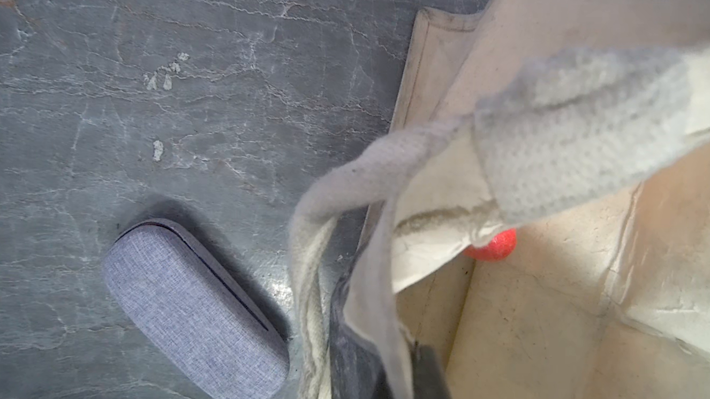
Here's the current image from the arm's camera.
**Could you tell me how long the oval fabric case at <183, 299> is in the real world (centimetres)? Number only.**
15.9

